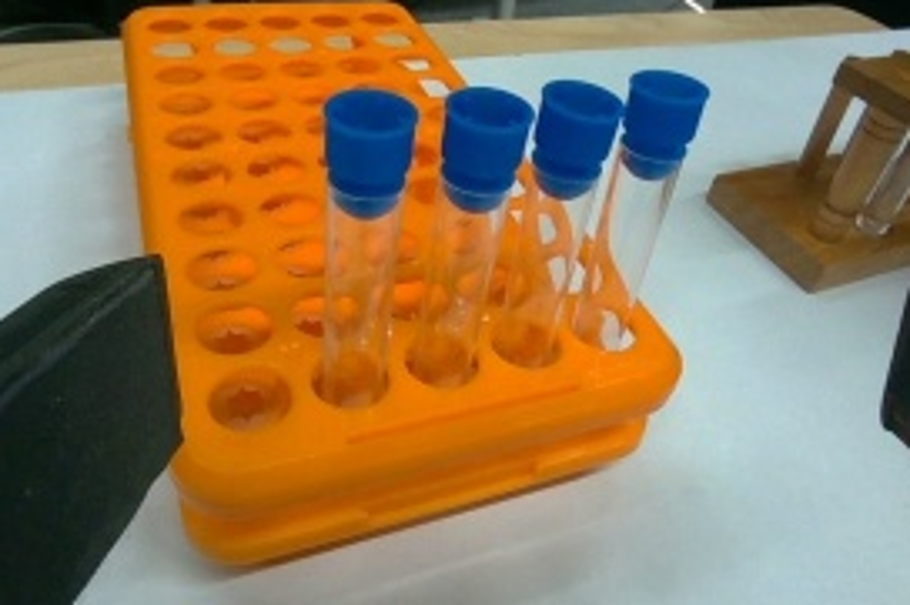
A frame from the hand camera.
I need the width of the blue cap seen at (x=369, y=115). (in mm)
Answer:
around 14 millimeters
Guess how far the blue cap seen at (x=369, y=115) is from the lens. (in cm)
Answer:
around 12.8 centimeters
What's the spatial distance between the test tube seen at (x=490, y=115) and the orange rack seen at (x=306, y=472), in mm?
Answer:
around 82 millimeters
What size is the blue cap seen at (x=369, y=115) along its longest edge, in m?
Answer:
around 0.022 meters
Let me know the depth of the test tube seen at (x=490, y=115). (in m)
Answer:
around 0.133 meters
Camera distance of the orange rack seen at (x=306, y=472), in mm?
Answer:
around 150 millimeters
